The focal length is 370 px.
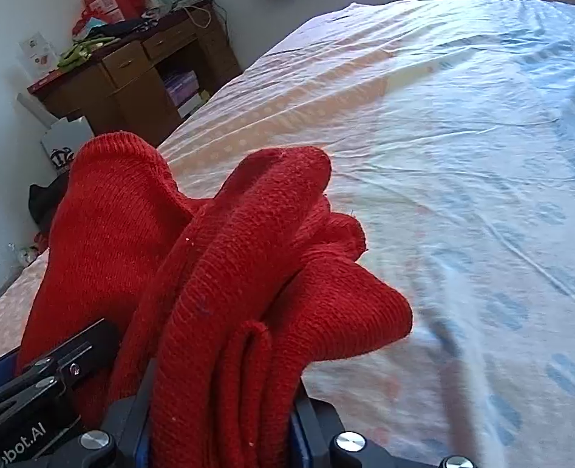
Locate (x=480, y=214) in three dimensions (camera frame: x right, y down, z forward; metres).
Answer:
(0.163, -0.019, 0.283)

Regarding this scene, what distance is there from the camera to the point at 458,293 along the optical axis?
233 mm

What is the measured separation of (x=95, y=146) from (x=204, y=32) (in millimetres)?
2237

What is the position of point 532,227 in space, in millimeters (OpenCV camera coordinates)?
(202, -11, 257)

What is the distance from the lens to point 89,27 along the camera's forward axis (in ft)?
5.474

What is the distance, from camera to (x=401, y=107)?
0.456 meters

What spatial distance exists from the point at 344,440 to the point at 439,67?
2.009 ft

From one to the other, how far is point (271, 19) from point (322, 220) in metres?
2.446

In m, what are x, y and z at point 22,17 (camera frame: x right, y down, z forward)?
(-1.391, -1.294, 1.442)

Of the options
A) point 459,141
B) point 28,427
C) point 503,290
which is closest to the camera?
point 28,427

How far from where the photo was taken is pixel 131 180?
0.617 ft

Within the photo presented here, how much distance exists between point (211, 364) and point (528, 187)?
1.071ft

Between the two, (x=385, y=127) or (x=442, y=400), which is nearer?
(x=442, y=400)

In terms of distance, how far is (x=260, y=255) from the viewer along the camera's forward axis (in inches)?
4.06

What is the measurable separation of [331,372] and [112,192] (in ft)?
0.534

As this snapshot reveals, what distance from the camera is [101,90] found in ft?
4.910

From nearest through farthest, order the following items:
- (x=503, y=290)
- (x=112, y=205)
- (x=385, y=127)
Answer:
(x=112, y=205) → (x=503, y=290) → (x=385, y=127)

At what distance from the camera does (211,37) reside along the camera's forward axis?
6.916 feet

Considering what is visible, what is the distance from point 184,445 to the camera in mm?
74

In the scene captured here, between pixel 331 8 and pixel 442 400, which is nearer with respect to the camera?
pixel 442 400

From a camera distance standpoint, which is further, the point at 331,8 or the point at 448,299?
the point at 331,8

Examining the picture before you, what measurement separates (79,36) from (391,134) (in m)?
2.116

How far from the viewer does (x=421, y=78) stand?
521 mm
